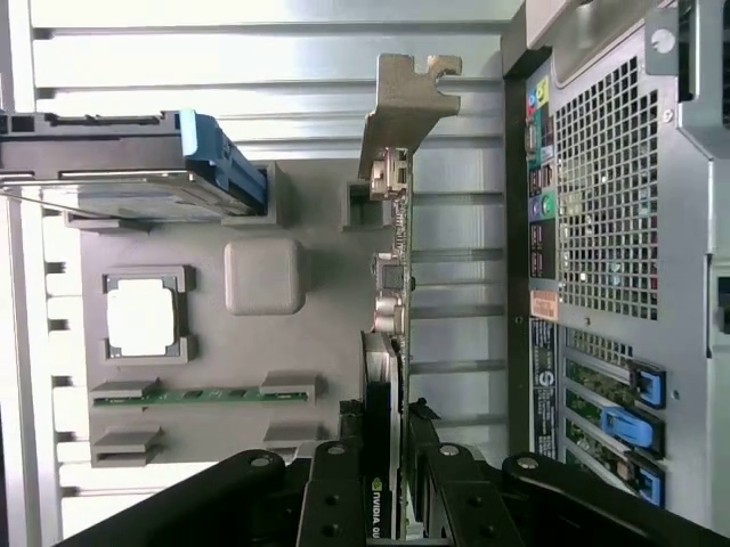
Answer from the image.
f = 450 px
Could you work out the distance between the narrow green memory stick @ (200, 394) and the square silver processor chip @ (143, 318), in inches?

Measured in 3D, the distance from the narrow green memory stick @ (200, 394) to the square silver processor chip @ (143, 318) is 2.5in.

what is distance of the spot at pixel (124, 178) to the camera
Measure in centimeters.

Relative to the camera, the spot at pixel (124, 178) sits at a depth of 15.8cm.

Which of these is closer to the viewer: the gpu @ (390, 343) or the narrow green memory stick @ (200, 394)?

Depth-wise, of the gpu @ (390, 343) and the narrow green memory stick @ (200, 394), the nearer is the gpu.

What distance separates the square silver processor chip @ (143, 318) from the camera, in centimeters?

The depth of the square silver processor chip @ (143, 318) is 29.0cm.

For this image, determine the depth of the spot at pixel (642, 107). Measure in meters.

The spot at pixel (642, 107) lies at roughly 0.185m from the camera.

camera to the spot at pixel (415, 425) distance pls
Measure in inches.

The camera is separated from the spot at pixel (415, 425) by 5.3in.

